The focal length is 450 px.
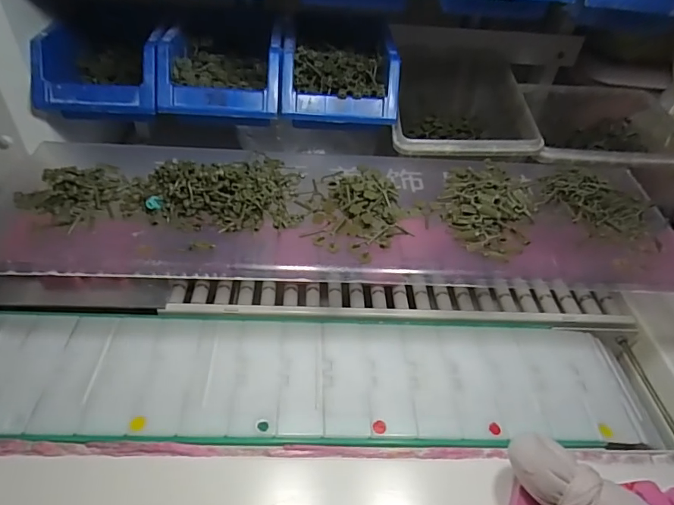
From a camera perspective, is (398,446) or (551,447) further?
(398,446)

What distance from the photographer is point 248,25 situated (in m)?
0.562

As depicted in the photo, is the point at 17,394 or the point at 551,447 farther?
the point at 17,394

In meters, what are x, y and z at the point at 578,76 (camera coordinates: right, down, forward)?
(0.340, -0.249, 0.636)

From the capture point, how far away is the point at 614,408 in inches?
15.65

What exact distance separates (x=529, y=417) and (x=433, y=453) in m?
0.093

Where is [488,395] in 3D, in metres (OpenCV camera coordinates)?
(0.134, 0.126, 0.398)

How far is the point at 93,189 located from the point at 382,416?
0.318 metres

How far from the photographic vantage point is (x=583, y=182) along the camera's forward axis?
43.7cm

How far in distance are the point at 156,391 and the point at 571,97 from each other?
0.613 metres

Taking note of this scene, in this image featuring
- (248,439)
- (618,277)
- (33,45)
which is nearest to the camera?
(248,439)

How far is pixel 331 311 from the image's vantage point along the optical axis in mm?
457

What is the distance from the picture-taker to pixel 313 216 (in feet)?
1.309

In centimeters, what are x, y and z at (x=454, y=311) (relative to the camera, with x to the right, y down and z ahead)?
(12.2, 6.1, 46.7)

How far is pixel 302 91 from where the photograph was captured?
48.9 cm

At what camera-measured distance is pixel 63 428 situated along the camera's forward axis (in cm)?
34.6

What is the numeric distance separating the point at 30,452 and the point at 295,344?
220mm

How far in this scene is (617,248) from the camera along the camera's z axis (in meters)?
0.404

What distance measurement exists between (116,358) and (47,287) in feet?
0.495

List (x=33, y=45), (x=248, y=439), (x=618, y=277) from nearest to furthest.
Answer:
(x=248, y=439), (x=618, y=277), (x=33, y=45)

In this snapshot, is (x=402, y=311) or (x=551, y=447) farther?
(x=402, y=311)

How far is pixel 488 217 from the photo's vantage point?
1.316ft

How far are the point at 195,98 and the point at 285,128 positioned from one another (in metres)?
0.116
